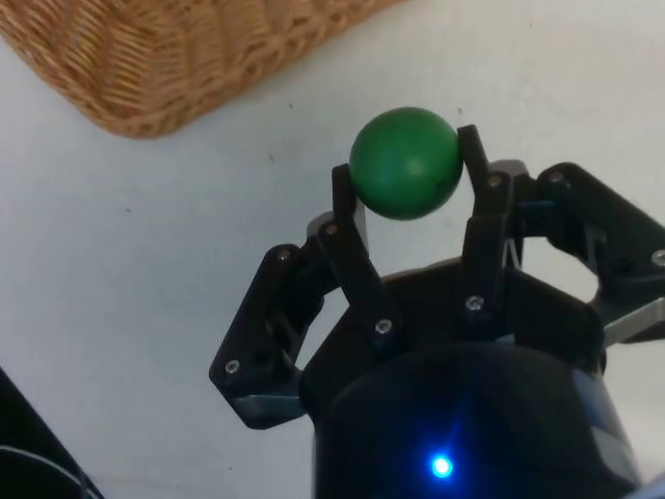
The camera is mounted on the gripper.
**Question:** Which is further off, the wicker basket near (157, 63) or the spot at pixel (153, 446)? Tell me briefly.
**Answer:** The spot at pixel (153, 446), I'd say.

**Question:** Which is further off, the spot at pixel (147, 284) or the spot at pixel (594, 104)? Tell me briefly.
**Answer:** The spot at pixel (147, 284), I'd say.

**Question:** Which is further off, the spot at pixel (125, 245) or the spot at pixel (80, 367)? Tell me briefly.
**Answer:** The spot at pixel (80, 367), I'd say.

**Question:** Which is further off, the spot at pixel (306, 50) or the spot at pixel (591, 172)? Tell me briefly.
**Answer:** The spot at pixel (591, 172), I'd say.

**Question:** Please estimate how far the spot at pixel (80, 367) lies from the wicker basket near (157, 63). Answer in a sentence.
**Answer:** They're about 0.317 m apart.

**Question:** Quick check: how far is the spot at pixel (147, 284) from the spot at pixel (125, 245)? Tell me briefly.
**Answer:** Around 0.039 m.

